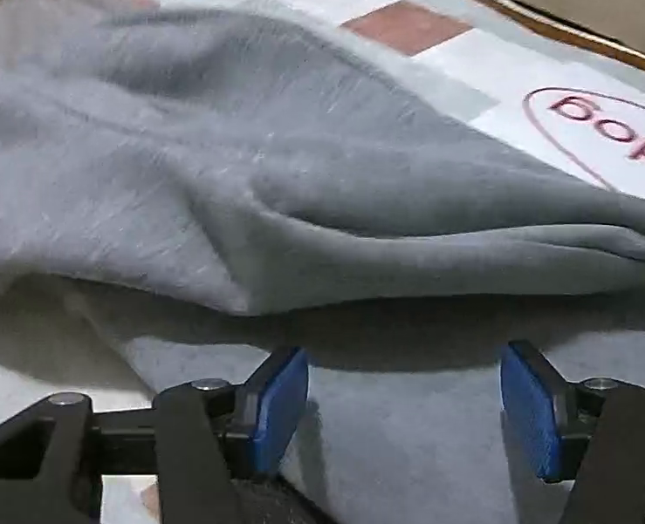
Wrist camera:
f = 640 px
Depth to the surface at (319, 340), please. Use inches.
6.5

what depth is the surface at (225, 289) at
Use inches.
6.2

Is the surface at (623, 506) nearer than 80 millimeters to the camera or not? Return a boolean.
True

